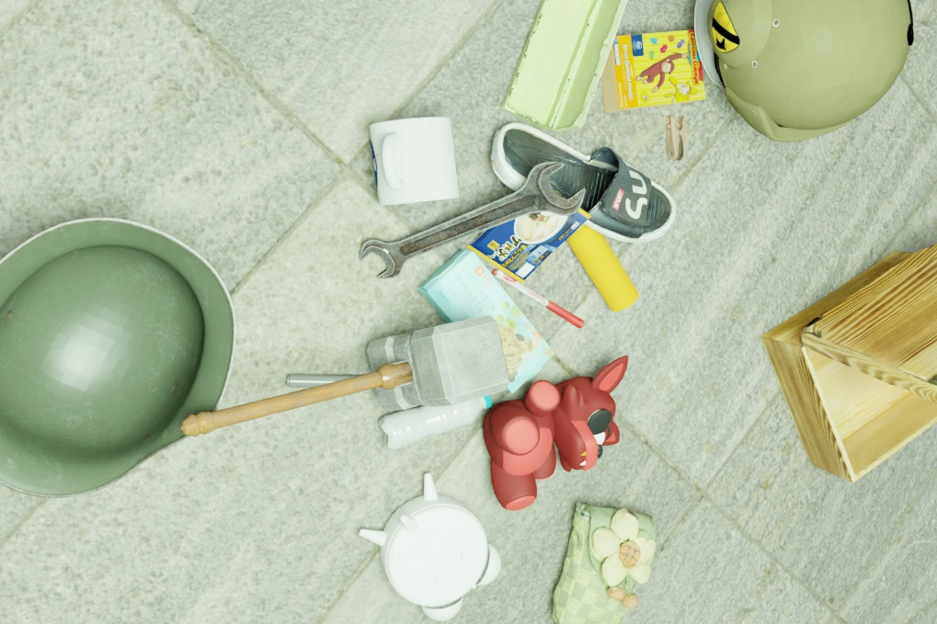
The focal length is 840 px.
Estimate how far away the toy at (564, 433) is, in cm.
104.6
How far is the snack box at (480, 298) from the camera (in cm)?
103.0
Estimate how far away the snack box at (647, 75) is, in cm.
108.3
